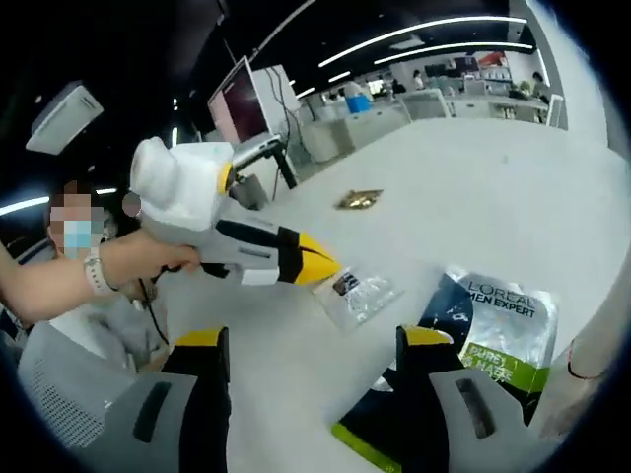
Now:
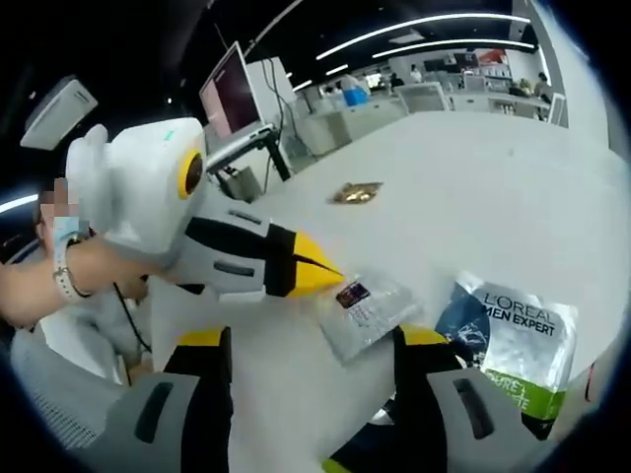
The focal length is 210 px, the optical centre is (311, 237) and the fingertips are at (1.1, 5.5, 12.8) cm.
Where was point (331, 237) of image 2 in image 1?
[335, 239]
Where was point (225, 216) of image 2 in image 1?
[243, 219]
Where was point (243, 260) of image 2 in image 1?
[261, 248]
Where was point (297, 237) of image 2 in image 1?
[300, 236]
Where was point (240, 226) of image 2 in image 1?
[256, 226]
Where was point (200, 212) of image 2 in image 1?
[224, 216]
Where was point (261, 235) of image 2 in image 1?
[274, 232]
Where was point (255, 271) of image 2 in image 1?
[271, 255]
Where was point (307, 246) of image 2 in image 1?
[310, 243]
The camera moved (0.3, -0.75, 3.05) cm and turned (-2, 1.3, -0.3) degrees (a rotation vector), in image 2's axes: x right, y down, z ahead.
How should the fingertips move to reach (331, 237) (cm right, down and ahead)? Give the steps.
Match in image 1: (335, 239)
Lens distortion: small
Without the rotation = (335, 239) rotated by (2, -1.3, 0.3) degrees = (330, 232)
Shift in y = 232 − 237 = -5 px, too small to triangulate
Estimated depth ≈ 23.1 cm
Right of the camera = (x − centre x) × depth ÷ focal length = (331 − 311) × 23.1 ÷ 210 = 2.2 cm
Down from the camera = (y − centre y) × depth ÷ focal length = (237 − 237) × 23.1 ÷ 210 = 0.0 cm
From the fingertips = (right, down, depth) − fingertips = (2.2, 0.0, 23.1) − (1.1, 5.5, 12.8) = (1.1, -5.5, 10.3) cm
Between the fingers? no
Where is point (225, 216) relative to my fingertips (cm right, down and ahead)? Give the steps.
Match in image 1: (243, 219)
Lens distortion: too large to triangulate
Estimated depth ≈ 14.4 cm
Right of the camera ≈ -6.3 cm
Down from the camera ≈ -1.6 cm
From the fingertips = (right, down, depth) − fingertips = (-6.3, -1.6, 14.4) − (1.1, 5.5, 12.8) = (-7.4, -7.1, 1.6) cm
Between the fingers? no
